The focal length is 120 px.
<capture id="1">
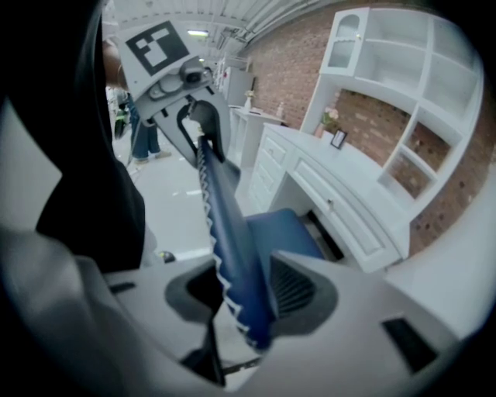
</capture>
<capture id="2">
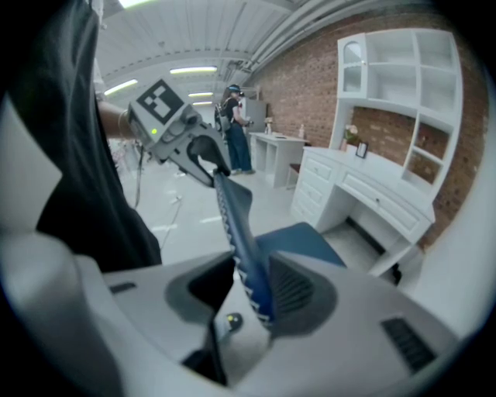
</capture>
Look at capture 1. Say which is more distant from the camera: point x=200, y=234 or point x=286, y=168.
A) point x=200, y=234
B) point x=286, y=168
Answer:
A)
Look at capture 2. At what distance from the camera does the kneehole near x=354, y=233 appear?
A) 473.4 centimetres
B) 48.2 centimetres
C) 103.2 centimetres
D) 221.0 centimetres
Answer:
C)
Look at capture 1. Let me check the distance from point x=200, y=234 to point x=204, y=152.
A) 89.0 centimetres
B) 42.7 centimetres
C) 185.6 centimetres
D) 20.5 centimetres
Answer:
A)
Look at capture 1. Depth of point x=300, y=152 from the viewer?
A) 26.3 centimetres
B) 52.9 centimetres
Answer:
B)
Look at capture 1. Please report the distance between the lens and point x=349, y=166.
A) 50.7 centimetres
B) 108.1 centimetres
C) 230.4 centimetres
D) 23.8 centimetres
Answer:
A)
